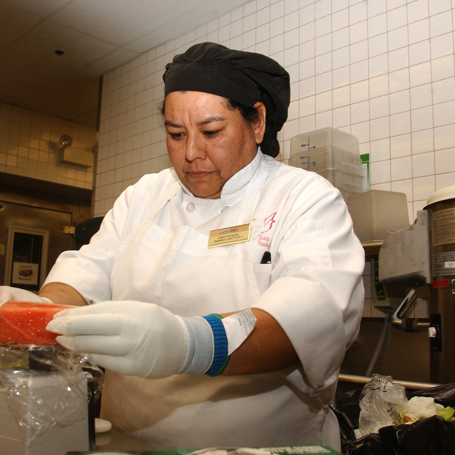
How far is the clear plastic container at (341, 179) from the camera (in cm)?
258.4
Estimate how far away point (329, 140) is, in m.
2.682
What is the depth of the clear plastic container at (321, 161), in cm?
260.5
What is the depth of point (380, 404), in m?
1.616
